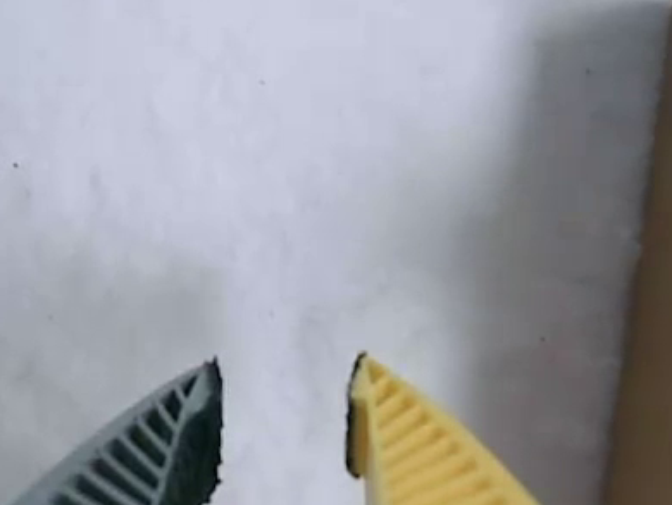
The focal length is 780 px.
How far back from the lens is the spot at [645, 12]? About 20.1 cm
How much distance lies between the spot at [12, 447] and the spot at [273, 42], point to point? About 11.2 cm
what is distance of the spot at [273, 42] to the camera About 19.2 cm
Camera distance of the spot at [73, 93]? About 18.4 cm
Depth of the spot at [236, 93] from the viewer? About 18.7 cm
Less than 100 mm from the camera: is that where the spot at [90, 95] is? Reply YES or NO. NO
